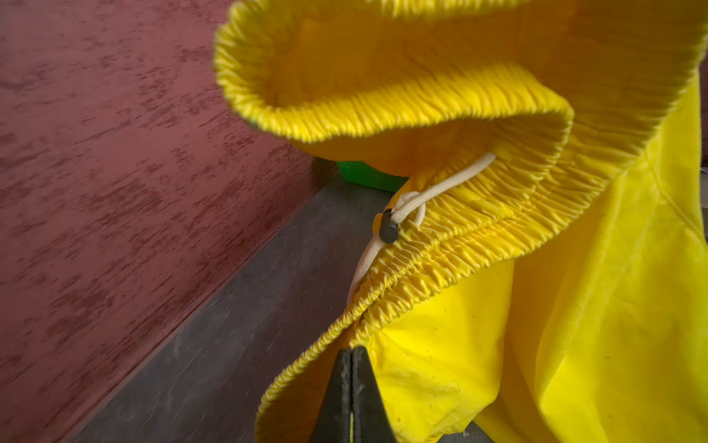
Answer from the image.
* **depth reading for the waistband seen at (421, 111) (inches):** 2.5
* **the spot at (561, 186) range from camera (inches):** 3.6
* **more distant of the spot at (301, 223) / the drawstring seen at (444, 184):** spot at (301, 223)
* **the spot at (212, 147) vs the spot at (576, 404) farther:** spot at (212, 147)
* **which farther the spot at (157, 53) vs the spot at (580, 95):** spot at (157, 53)
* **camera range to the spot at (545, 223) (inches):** 3.7
